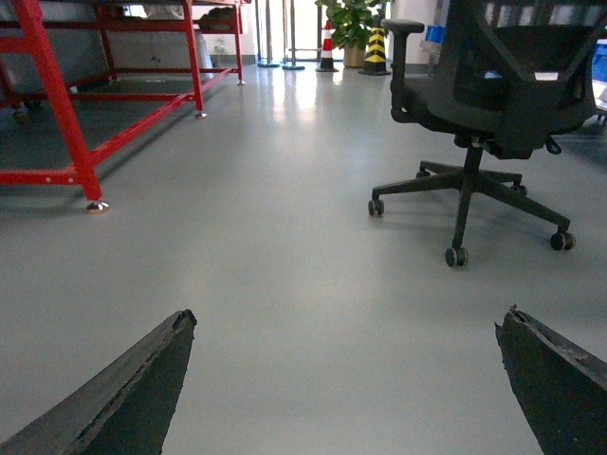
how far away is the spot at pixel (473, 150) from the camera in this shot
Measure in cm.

About 125.7cm.

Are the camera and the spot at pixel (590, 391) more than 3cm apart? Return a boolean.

True

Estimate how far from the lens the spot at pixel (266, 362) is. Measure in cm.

About 81.0cm.

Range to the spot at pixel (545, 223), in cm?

About 134.3cm.

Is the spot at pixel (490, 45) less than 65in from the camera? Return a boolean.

True

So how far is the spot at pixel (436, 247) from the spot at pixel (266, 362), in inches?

About 26.4in.

